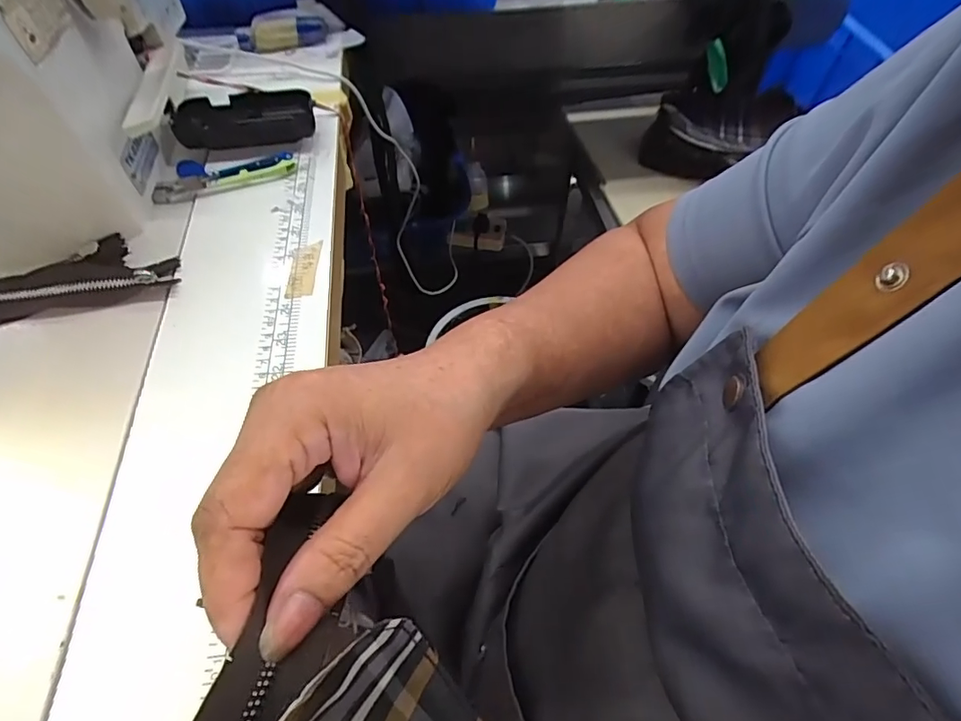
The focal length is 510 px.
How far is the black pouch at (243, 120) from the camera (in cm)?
43.7
